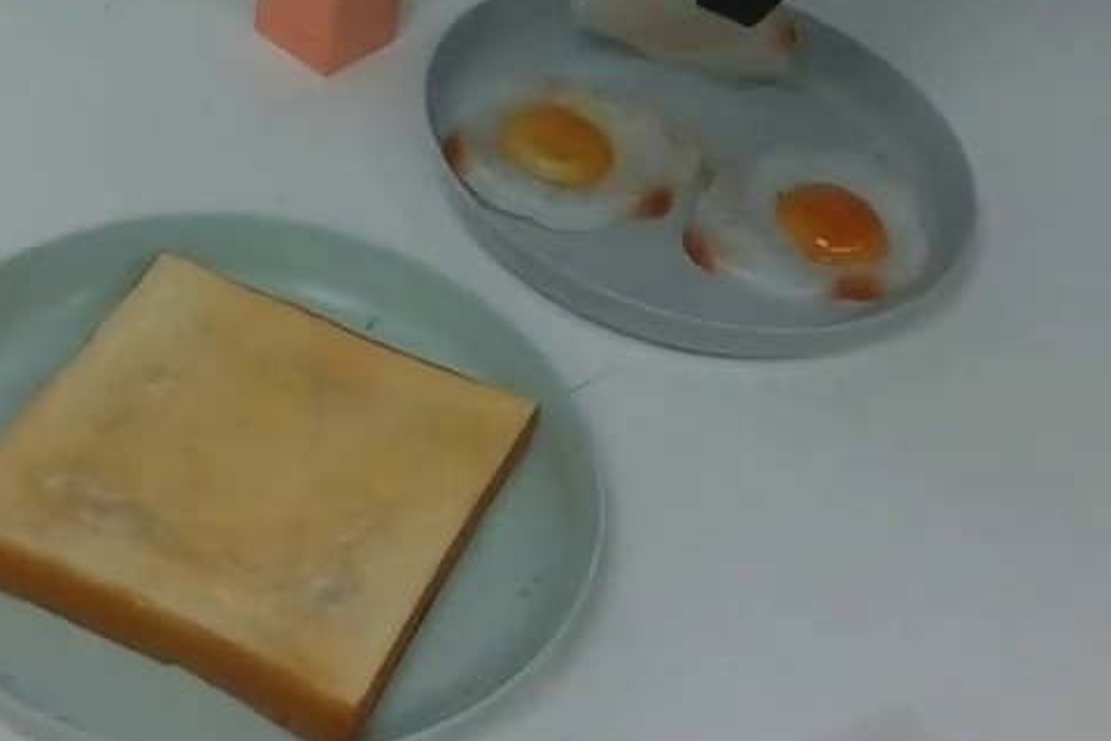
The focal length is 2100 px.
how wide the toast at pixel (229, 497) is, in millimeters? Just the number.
118
